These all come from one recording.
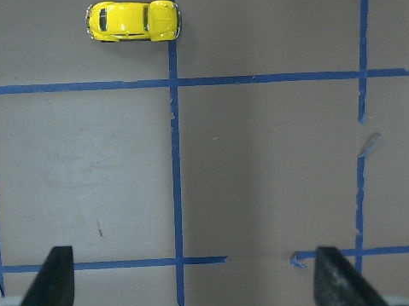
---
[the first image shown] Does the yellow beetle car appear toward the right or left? left
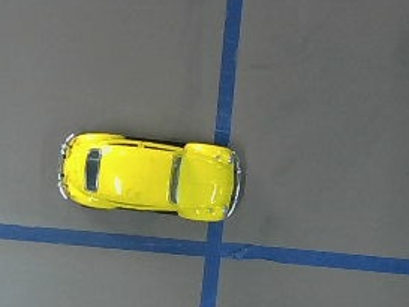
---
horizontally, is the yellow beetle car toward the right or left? left
